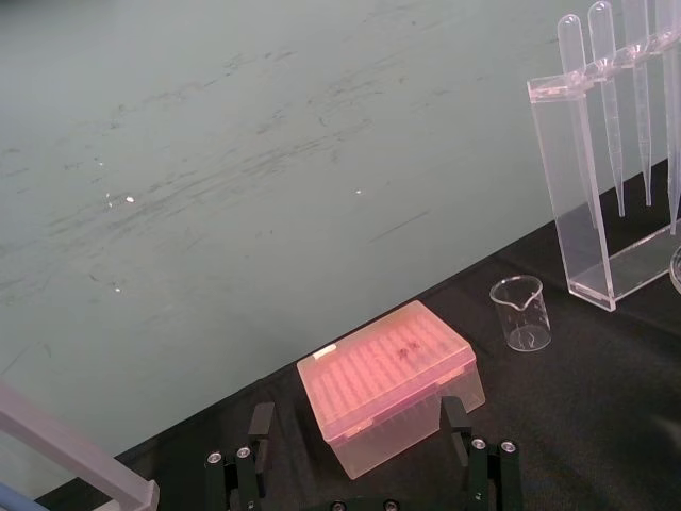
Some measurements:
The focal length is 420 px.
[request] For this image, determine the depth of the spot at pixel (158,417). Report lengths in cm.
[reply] Roughly 70.0 cm.
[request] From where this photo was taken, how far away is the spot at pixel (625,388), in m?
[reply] Roughly 0.273 m.
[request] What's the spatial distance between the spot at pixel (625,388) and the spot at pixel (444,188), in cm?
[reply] Roughly 49.6 cm.
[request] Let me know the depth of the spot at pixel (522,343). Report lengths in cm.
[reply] Roughly 34.2 cm.
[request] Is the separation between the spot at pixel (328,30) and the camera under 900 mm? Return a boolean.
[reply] True
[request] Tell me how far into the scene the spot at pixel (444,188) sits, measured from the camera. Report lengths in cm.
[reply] Roughly 72.6 cm.
